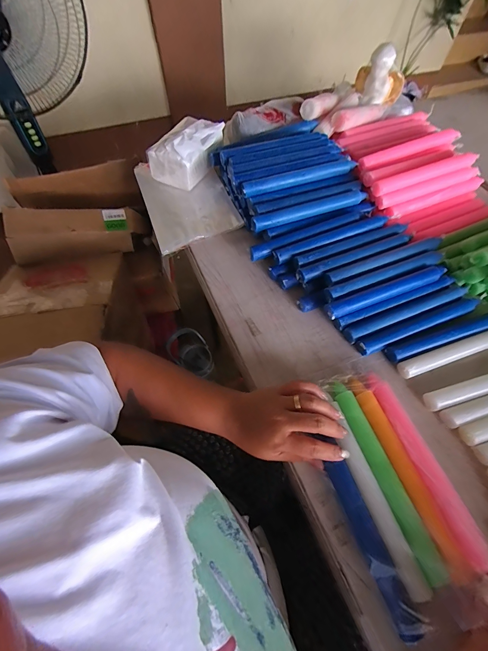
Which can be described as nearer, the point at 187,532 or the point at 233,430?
the point at 187,532

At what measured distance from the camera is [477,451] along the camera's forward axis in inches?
13.08

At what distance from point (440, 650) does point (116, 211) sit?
0.88m

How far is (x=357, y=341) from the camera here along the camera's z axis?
0.40 m

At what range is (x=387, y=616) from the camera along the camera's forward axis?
0.26 metres

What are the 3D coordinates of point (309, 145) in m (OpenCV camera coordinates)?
(0.117, -0.321, 0.524)

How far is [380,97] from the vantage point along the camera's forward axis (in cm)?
63.7

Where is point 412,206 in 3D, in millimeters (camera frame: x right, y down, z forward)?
(290, -205, 506)

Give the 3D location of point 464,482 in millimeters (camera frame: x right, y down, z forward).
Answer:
(245, 175, 325)

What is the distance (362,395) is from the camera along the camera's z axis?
0.35 meters

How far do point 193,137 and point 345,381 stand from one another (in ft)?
1.59

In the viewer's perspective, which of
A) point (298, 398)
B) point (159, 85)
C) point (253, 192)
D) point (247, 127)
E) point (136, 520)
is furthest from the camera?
point (159, 85)

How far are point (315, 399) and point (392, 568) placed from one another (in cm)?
15.7

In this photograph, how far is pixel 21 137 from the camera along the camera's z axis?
88.3 centimetres

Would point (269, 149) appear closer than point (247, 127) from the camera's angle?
Yes

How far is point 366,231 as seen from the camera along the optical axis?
0.47 metres

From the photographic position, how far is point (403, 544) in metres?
0.27

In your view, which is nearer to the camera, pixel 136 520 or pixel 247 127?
pixel 136 520

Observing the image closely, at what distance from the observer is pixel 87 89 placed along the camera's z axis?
1.45 meters

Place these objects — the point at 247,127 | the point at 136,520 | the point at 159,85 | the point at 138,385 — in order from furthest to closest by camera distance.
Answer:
1. the point at 159,85
2. the point at 247,127
3. the point at 138,385
4. the point at 136,520

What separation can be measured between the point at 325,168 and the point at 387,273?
0.710 ft

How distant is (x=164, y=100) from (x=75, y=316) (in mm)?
1682

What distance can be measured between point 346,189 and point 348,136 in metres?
0.16
